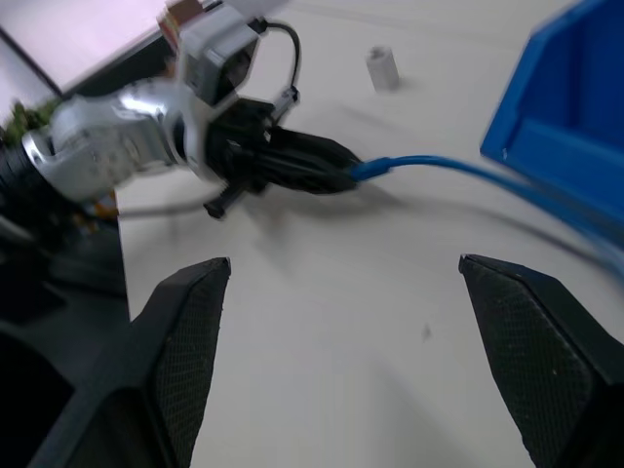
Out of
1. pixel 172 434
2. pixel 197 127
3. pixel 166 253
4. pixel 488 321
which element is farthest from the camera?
pixel 166 253

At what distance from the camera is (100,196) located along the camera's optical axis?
0.977ft

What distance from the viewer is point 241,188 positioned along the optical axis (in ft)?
0.896

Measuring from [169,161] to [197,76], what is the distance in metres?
0.095

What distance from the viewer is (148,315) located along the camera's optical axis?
69 millimetres

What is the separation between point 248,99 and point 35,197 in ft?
0.568

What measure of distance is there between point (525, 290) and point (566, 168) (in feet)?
0.381

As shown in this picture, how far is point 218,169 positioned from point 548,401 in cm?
24.3

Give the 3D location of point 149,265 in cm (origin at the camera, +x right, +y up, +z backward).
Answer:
(-14.1, -2.8, -34.2)

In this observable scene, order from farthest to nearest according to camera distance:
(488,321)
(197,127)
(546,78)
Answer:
(197,127)
(546,78)
(488,321)

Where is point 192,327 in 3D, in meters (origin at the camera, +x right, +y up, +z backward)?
(-0.022, -0.018, -0.074)

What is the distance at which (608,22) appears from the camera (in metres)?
0.177

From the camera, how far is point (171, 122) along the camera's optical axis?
0.272m

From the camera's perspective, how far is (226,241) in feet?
1.033

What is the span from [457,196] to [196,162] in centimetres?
17.5

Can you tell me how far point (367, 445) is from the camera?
173 mm

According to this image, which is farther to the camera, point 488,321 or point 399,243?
point 399,243

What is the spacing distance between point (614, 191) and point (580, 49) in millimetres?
79

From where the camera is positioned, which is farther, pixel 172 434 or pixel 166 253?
pixel 166 253

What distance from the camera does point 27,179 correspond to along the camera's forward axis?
27.4 centimetres

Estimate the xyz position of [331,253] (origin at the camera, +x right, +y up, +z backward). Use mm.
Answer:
(16, -13, -259)

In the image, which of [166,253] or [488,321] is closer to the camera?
[488,321]

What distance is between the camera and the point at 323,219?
28.0 centimetres
